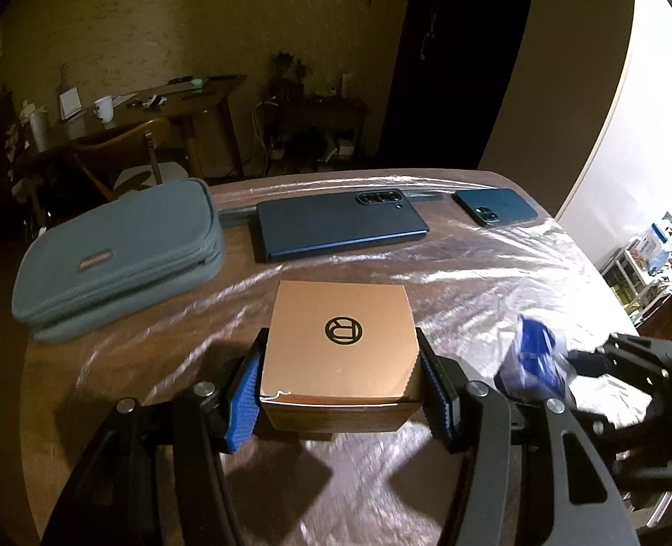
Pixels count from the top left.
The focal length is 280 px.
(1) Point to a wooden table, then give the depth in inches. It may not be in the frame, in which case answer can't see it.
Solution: <502, 290>, 9.2 in
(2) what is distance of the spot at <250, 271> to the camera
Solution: That's 8.4 in.
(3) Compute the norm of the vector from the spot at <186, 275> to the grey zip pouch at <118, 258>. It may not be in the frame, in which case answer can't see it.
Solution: Around 2.2 in.
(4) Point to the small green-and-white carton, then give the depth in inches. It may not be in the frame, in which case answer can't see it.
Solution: can't see it
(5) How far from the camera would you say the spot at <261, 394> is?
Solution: Close to 3.2 in.
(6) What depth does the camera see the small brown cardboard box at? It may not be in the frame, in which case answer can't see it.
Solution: That's 3.7 in.
